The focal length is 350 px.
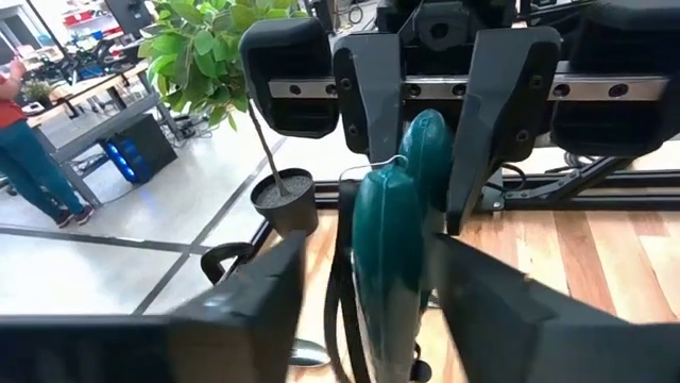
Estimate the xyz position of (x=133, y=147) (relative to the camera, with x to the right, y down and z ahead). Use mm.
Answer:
(-1944, -440, 3183)

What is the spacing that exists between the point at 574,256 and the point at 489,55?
46.4 centimetres

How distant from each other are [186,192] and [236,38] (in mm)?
2874

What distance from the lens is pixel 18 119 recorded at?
7.878 feet

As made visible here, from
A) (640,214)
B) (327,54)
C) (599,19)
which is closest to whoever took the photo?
(599,19)

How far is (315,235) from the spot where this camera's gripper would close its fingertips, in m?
0.55

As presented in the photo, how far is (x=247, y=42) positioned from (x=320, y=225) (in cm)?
53.3

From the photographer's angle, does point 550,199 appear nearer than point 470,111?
No

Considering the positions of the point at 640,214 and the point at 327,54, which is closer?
the point at 327,54

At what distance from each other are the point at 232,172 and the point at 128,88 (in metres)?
1.61

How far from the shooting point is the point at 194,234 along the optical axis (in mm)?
2418

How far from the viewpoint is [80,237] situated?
8.994 feet

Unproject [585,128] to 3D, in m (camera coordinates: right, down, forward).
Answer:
(0.110, -0.030, 0.154)

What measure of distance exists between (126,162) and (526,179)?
11.329ft

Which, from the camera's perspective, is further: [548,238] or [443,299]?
[548,238]

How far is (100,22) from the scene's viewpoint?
3.51m

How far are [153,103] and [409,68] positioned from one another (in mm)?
4091

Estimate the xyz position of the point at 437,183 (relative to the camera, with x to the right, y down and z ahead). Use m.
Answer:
(0.027, -0.003, 0.097)

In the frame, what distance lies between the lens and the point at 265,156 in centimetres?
304.2

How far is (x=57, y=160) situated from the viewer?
2.77 m

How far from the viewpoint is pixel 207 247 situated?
2267mm

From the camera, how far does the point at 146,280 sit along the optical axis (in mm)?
2132

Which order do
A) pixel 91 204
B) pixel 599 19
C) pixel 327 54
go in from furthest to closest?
pixel 91 204 → pixel 327 54 → pixel 599 19

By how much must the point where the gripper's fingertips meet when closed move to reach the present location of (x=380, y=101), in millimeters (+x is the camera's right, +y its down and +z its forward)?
(4, -54, 18)

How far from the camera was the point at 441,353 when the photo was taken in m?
0.42

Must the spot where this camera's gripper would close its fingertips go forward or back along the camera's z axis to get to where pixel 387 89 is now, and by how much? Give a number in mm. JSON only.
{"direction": "forward", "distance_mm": 20}

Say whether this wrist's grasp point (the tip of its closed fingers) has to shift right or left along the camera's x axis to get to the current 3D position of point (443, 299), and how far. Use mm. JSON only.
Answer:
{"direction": "right", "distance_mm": 18}
